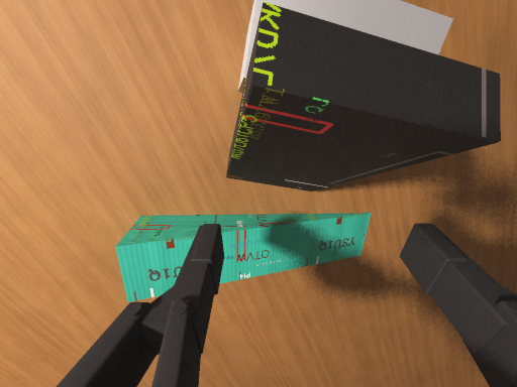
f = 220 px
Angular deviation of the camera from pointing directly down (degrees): 22
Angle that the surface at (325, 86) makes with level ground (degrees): 27
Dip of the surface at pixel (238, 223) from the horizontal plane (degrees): 90
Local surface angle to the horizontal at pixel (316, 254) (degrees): 12
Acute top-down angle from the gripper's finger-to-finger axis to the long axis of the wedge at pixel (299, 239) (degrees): 3
